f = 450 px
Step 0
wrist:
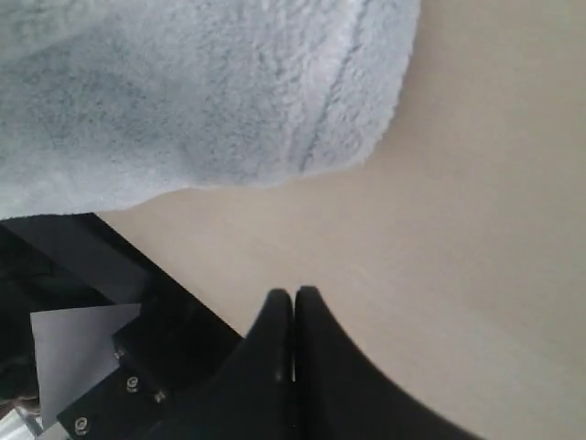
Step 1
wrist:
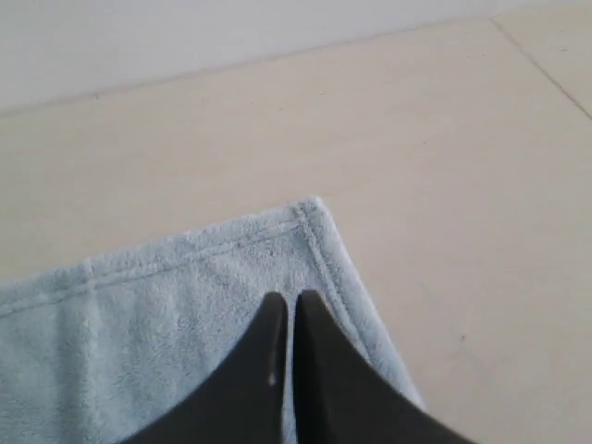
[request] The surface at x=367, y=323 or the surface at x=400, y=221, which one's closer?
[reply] the surface at x=367, y=323
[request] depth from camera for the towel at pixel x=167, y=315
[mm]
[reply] 258 mm
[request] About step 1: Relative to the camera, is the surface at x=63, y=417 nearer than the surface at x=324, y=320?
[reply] no
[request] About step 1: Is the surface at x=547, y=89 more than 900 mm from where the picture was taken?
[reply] no
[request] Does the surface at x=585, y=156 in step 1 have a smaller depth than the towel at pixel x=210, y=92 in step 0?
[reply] no
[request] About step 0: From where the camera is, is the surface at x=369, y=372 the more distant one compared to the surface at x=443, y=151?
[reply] no
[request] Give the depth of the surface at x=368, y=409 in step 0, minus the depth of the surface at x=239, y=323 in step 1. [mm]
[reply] -188 mm
